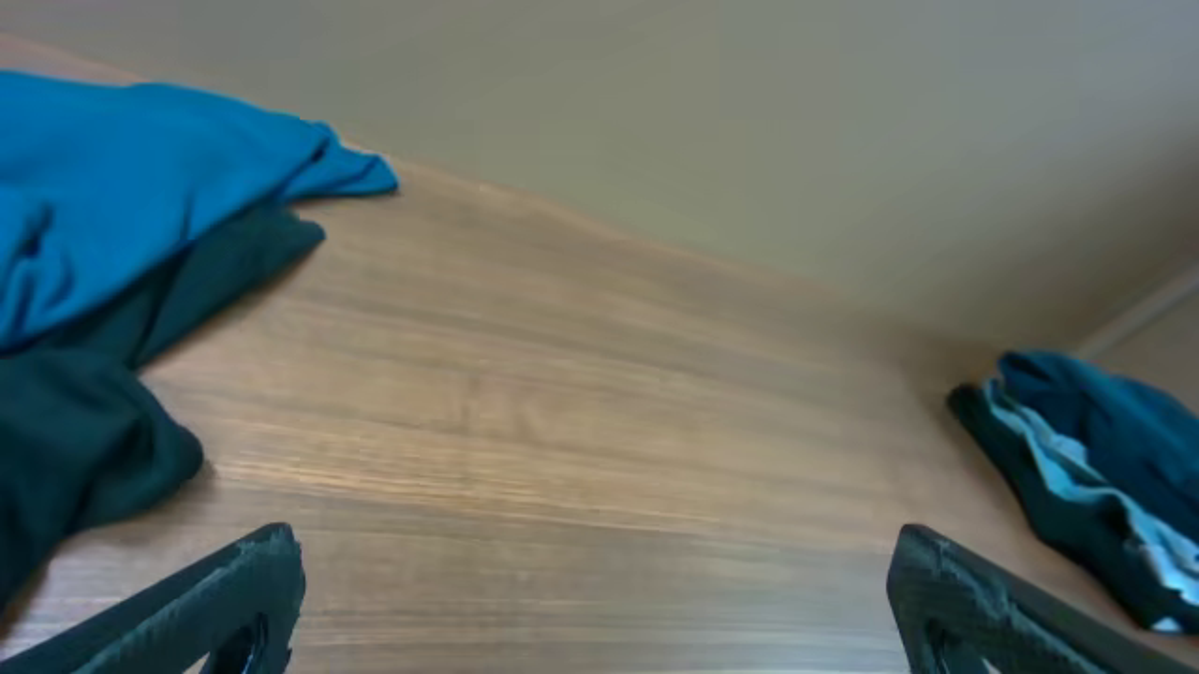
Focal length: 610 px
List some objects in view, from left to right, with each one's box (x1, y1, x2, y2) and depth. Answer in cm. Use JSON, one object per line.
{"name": "blue cloth", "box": [0, 71, 397, 350], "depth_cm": 32.7}
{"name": "dark green cloth", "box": [0, 210, 324, 607], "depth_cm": 22.5}
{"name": "dark green cloth", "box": [946, 386, 1199, 635], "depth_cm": 52.9}
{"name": "blue cloth", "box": [985, 382, 1199, 605], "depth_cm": 57.6}
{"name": "folded dark blue cloth", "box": [999, 352, 1199, 539], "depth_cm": 52.9}

